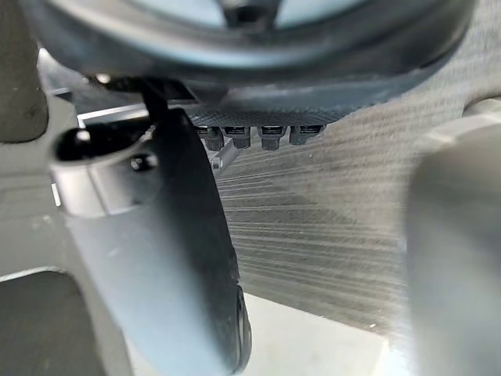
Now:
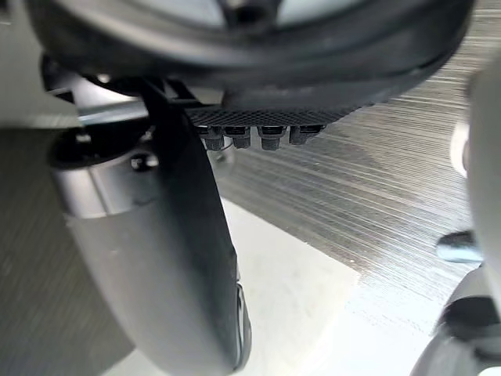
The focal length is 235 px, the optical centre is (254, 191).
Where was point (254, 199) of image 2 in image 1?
[258, 281]
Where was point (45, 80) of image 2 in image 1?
on the gripper
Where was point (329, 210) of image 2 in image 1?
[328, 275]
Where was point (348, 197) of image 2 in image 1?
[340, 257]
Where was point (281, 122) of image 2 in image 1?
on the gripper
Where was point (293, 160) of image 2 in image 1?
[280, 235]
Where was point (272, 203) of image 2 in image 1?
[276, 281]
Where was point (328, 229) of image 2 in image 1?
[336, 296]
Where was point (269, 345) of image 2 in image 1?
out of view
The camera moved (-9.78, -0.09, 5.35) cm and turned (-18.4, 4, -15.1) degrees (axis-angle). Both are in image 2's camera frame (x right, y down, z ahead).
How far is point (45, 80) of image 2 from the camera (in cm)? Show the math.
In image 1: it moves with the camera, so can't triangulate
Depth by eye ≈ 5.2 cm
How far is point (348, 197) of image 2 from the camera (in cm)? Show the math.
In image 1: (340, 257)
Lens distortion: small
With the camera's turn undone = (340, 257) rotated by (18.4, -4, 15.1) degrees = (309, 197)
Parallax in x = 309 - 348 = -39 px
Pixels from centre = 309 - 254 = 55 px
Depth = (focal length × move right - pixels from centre × move ahead) / parallax = (235 × (-9.78) - 55 × 5.35) / (-39) = (-2298.3 - 294.25) / (-39) = -2592.55 / (-39) = 66.5 cm
